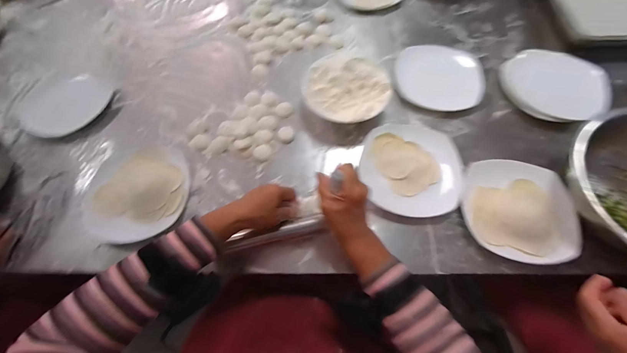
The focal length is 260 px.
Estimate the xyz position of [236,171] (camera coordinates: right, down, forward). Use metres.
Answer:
(-0.150, -0.010, 0.514)

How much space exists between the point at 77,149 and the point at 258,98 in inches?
15.29

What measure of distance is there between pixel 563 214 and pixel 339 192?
39.3 cm

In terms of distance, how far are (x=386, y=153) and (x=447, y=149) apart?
116mm

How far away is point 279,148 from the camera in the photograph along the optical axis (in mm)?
536

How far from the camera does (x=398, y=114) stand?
55.5 cm

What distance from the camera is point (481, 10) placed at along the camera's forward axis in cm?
70.1

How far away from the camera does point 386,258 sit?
37.9 cm

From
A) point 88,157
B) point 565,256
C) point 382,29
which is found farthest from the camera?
point 382,29

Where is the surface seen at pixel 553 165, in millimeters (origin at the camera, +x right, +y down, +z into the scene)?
(459, -21, 507)

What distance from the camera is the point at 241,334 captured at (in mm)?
432

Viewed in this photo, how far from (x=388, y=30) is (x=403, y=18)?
0.183 ft

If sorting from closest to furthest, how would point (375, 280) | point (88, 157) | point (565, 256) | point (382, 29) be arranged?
point (375, 280) < point (565, 256) < point (88, 157) < point (382, 29)

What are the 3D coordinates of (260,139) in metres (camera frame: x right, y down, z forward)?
(-0.106, -0.075, 0.534)

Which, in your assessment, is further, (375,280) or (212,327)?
(212,327)

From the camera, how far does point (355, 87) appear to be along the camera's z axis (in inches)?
21.64

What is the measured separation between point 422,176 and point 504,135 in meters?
0.22

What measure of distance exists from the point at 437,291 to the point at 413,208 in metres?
0.68

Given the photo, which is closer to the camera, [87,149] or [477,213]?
[477,213]

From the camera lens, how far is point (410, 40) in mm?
677

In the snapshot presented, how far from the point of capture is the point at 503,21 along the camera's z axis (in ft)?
2.23

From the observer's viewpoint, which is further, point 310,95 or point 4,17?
point 4,17

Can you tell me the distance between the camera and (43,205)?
50.5 centimetres
